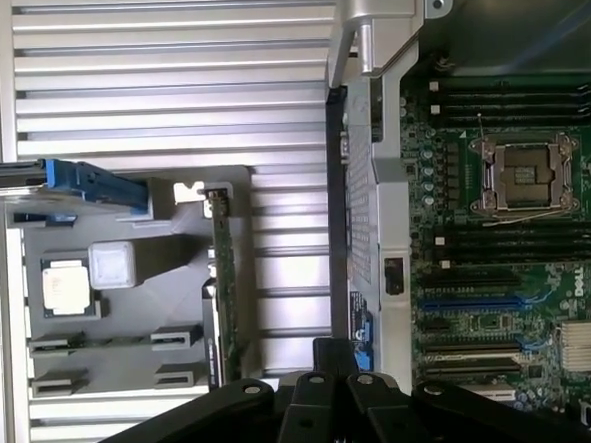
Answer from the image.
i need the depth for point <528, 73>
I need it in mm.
350 millimeters
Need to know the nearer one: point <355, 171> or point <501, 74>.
Point <355, 171>
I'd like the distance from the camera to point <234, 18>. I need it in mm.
379 millimeters
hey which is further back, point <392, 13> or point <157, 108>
Point <157, 108>
